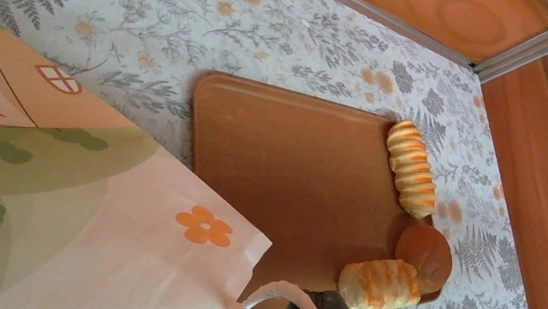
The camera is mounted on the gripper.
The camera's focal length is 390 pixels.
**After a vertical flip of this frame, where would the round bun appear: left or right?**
right

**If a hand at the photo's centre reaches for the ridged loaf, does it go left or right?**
right

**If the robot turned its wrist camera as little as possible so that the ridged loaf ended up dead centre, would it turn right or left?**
right

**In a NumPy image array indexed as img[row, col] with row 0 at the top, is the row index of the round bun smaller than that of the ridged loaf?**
no

